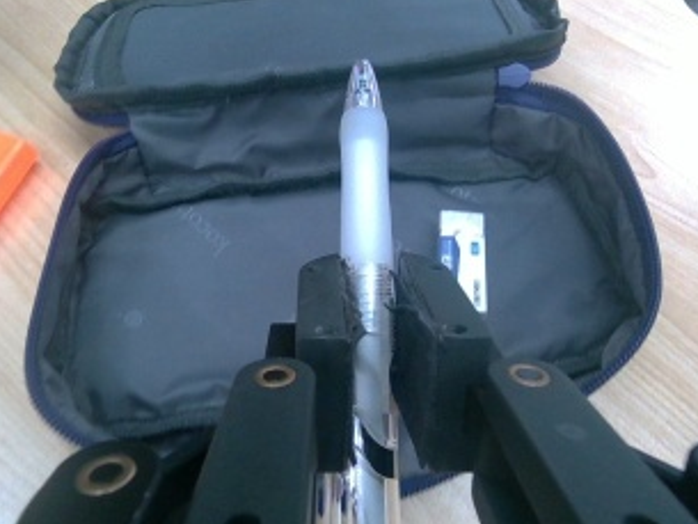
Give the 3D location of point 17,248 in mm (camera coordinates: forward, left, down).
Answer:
(204, 141, -6)

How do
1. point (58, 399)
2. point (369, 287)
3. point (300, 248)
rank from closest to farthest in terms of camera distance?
1. point (369, 287)
2. point (58, 399)
3. point (300, 248)

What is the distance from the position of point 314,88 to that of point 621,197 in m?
0.122

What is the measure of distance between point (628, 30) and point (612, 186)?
0.134 m

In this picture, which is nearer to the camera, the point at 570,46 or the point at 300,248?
the point at 300,248

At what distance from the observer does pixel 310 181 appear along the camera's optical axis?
8.28 inches

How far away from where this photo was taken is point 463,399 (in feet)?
0.245

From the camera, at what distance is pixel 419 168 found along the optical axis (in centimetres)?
21.4

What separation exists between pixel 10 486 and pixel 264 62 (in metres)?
0.186

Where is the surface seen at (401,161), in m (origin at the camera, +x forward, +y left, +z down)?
(0.218, -0.023, -0.044)

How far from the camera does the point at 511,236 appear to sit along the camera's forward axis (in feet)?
0.664

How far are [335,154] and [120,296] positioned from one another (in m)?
0.105

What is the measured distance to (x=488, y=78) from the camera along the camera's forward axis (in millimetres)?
205

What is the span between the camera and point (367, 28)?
218mm

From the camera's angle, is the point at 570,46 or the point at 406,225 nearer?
the point at 406,225

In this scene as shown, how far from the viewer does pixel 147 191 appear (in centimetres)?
20.7

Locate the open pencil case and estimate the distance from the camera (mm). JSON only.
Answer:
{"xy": [186, 239], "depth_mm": 198}

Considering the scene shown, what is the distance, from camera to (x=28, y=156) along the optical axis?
8.33 inches

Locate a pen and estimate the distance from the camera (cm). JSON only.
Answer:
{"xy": [367, 188], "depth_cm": 10.1}
